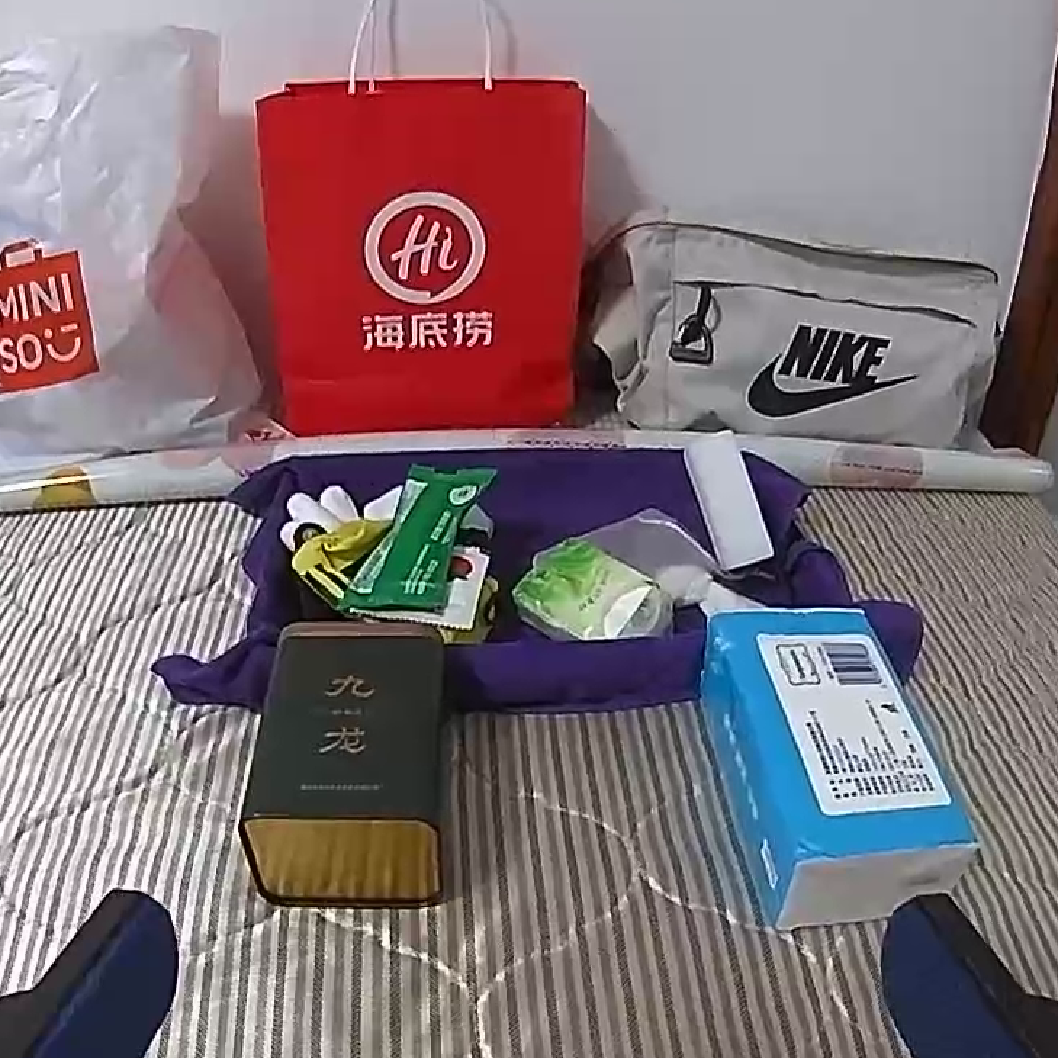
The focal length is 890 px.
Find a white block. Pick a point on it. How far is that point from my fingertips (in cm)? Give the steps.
Where the fingertips would meet: pixel (529, 882), depth ≈ 13.1 cm
White block: pixel (727, 501), depth ≈ 51.5 cm
Forward = object depth - fingertip depth = 51.5 - 13.1 = 38.4 cm
Right of the fingertips ≈ 11.7 cm
Down from the fingertips ≈ -12.3 cm
Straight-line distance = sqrt(forward^2 + right^2 + down^2) = sqrt(38.4^2 + 11.7^2 + (-12.3)^2) = 42.0 cm
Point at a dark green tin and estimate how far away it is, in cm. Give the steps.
Position in the image: (350, 762)
Edge pixels: (248, 766), (446, 766)
Span in the image = 446 - 248 = 198 px
Actual span ≈ 8.2 cm
Depth = focal length * actual span / span in the image = 890 * 8.2 / 198 = 36.9 cm
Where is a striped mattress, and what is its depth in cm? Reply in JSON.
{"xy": [517, 994], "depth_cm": 34.8}
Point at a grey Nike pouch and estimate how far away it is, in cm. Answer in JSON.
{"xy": [814, 341], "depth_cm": 63.5}
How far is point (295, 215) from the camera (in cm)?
55.9
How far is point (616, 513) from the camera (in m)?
0.605
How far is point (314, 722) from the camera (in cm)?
37.1
